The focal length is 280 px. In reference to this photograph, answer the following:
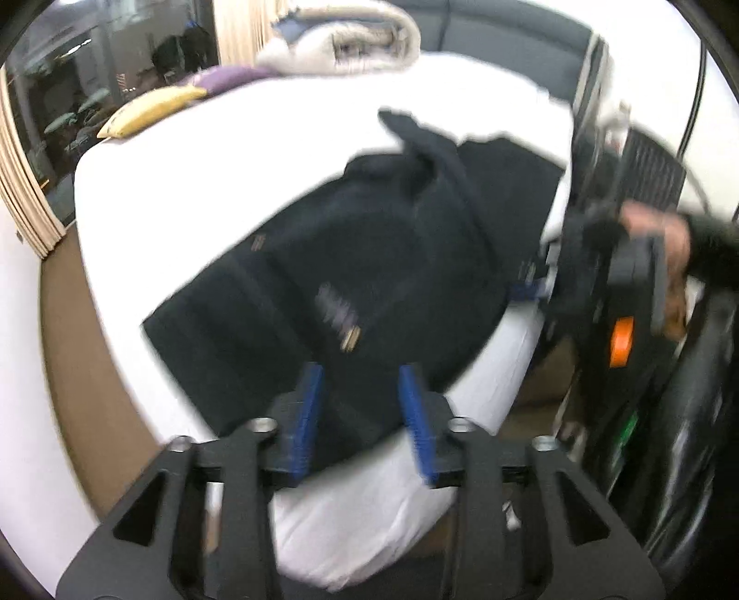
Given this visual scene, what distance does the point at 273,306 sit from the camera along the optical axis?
204mm

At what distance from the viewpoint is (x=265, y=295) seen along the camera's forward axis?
0.205 meters

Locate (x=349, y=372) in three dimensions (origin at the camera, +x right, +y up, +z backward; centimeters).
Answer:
(-1.0, -5.4, -20.8)

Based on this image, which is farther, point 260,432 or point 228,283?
point 228,283

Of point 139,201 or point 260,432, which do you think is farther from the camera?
point 139,201

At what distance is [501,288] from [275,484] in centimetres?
27.8

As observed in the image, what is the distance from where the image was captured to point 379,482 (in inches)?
6.65

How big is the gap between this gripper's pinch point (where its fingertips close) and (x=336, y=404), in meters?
0.076

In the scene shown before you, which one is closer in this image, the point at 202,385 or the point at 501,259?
the point at 202,385

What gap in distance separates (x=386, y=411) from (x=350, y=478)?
0.058m

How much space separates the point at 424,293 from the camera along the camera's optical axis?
247 millimetres

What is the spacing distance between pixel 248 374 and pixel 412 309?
0.464 ft

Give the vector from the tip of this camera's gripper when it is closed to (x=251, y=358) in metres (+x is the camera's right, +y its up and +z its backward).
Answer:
(-0.078, -0.006, -0.056)

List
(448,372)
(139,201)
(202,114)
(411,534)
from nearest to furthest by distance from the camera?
(411,534), (448,372), (139,201), (202,114)

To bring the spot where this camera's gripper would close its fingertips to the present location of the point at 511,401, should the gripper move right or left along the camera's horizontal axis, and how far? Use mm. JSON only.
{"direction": "right", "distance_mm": 128}

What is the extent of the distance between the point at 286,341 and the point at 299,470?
14.1 centimetres

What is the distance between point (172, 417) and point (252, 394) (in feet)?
0.300

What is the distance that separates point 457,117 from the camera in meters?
0.637

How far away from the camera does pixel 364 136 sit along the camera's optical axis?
1.605ft

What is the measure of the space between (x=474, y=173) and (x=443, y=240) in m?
0.219

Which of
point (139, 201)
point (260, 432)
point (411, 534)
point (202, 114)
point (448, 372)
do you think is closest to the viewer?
point (260, 432)

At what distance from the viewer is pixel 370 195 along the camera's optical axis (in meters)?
0.295

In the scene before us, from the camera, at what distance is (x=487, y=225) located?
0.332 metres

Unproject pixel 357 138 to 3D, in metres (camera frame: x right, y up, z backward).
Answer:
(-0.011, 0.313, -0.483)

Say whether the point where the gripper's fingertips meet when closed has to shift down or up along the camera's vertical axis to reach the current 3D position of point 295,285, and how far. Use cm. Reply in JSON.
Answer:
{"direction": "up", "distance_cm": 4.7}

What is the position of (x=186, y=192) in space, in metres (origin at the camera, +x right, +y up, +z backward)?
(-0.286, 0.176, -0.370)

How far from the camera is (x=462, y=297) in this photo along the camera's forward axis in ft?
0.848
